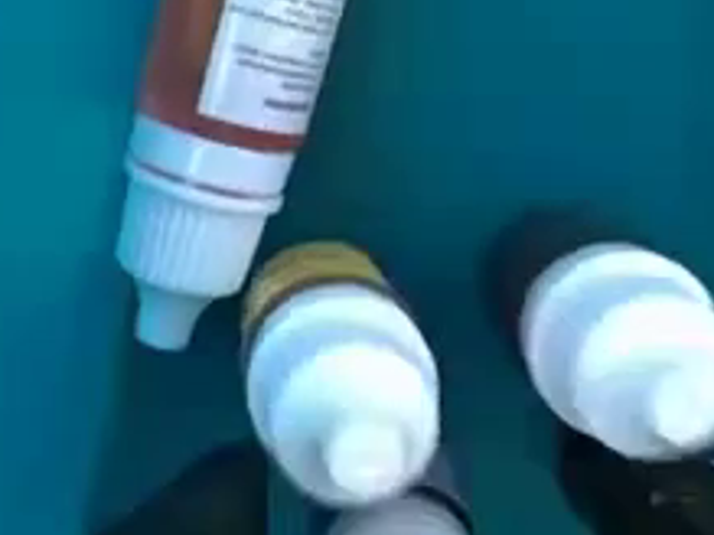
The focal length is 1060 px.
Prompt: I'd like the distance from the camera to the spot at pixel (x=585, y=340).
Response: 9.2 cm

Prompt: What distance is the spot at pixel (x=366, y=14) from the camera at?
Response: 11.8 cm

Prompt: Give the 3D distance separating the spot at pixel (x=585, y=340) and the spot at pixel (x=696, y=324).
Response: 0.9 cm

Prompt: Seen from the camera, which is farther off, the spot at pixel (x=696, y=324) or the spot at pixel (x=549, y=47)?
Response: The spot at pixel (x=549, y=47)

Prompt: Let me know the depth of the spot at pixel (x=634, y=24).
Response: 12.0 cm

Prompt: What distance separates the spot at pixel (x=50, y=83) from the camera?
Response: 11.8 cm

